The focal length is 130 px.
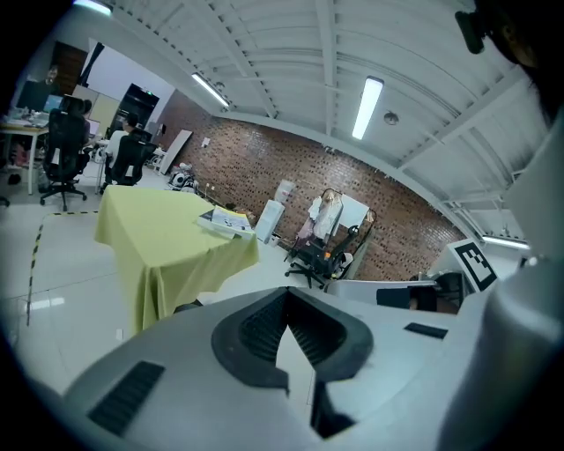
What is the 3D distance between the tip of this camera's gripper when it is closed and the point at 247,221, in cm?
66.2

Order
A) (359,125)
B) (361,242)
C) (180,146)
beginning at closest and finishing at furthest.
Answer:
(359,125), (361,242), (180,146)

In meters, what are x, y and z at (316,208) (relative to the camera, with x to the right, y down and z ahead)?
(0.560, -0.276, 2.264)

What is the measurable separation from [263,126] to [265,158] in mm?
982

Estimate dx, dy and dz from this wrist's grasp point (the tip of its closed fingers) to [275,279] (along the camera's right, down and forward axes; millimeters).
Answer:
(-130, 700, 1616)

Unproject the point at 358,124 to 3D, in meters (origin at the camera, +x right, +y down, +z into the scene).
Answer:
(1.092, -1.479, 1.557)

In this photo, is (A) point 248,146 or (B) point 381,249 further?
(A) point 248,146

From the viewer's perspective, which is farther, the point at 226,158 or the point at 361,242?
the point at 226,158

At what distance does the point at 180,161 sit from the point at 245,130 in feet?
8.597

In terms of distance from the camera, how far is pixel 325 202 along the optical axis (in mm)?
2353

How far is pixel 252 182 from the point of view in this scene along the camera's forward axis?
307.4cm

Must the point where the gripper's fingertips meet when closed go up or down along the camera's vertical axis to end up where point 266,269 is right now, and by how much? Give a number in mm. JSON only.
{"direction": "down", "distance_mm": 598}

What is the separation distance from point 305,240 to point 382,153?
2.552 metres

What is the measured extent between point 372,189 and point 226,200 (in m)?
3.392

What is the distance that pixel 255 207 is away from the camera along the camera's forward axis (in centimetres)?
307.2

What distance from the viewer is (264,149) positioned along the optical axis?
297.6 centimetres

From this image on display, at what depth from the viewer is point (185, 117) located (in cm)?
367.0

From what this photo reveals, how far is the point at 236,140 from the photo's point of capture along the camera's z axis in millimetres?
3169

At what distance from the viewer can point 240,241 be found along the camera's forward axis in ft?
2.160

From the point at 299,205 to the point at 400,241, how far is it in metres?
2.345

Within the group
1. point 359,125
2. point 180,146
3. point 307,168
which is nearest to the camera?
point 359,125

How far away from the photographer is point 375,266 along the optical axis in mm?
2462

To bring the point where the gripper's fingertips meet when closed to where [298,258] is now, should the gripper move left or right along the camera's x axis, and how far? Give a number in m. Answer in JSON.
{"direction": "right", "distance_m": 0.263}

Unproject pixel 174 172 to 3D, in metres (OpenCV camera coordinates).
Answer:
(-3.383, -1.611, 3.291)

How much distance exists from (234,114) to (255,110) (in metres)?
0.691

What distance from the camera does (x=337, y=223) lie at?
2050mm
